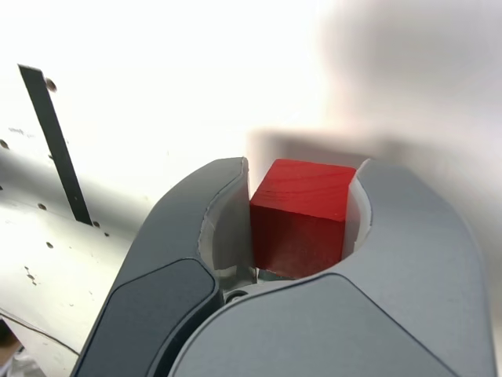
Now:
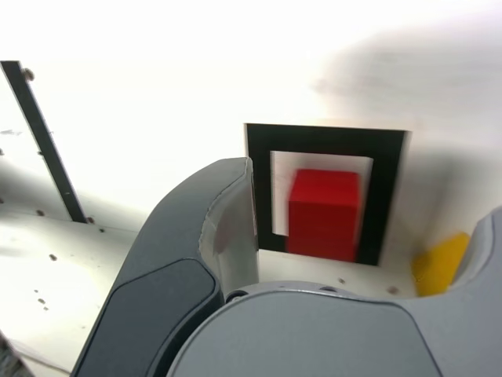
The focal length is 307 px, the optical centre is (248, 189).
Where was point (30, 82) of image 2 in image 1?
[50, 92]
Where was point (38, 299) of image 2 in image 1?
[27, 275]
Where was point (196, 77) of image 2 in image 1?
[233, 132]
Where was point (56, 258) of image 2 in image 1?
[52, 246]
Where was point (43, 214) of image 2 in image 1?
[45, 208]
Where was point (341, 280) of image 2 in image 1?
hidden
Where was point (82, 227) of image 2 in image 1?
[86, 227]
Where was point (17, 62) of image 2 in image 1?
[41, 72]
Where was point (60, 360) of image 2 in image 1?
[41, 325]
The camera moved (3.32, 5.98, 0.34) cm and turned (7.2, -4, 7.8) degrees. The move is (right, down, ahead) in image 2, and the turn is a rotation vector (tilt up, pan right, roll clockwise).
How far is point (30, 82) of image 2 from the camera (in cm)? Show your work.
Match in image 1: (50, 92)
Lens distortion: small
Without the rotation = (50, 92) rotated by (-7.2, 4, -7.8) degrees = (76, 160)
Parallax in y = 160 - 82 = 78 px
Pixels from centre = 160 - 189 = -29 px
Depth = (focal length * move down - pixels from centre * move ahead) / parallax = (307 * 5.98 - (-29) * 0.34) / 78 = (1835.86 - (-9.86)) / 78 = 1845.72 / 78 = 23.7 cm
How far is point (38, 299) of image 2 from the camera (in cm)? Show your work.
Match in image 1: (27, 275)
Lens distortion: small
Without the rotation = (27, 275) rotated by (-7.2, 4, -7.8) degrees = (64, 342)
Parallax in y = 342 - 299 = 43 px
Pixels from centre = 342 - 189 = 153 px
Depth = (focal length * move down - pixels from centre * move ahead) / parallax = (307 * 5.98 - 153 * 0.34) / 43 = (1835.86 - 52.02) / 43 = 1783.84 / 43 = 41.5 cm
